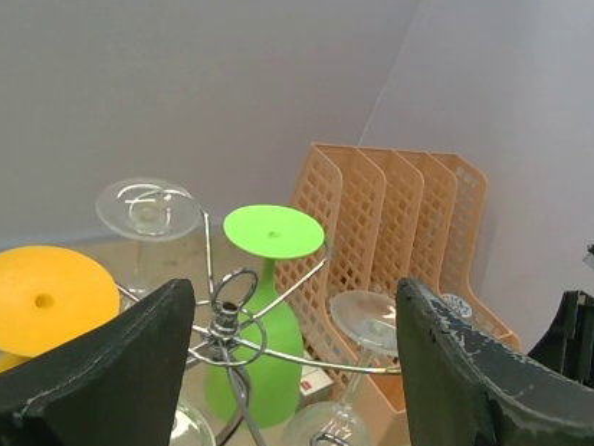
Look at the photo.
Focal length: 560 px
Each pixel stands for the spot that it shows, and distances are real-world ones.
Operator: Kindly provide the distance between point [230, 192] and point [7, 110].
Robot: 0.415 metres.
Operator: What distance is there between point [576, 276] and point [285, 127]?
Robot: 0.557 metres.
Operator: I want to know how far point [7, 110] is from the camera.
Robot: 0.721 metres.
Operator: What depth would a depth sensor at the camera report for point [32, 140]?
Robot: 0.763 metres.
Operator: What's the distance from my viewpoint to point [314, 38]?
Robot: 0.941 metres.
Operator: Is point [576, 276] nearer the camera than point [230, 192] is? Answer yes or no.
Robot: Yes.
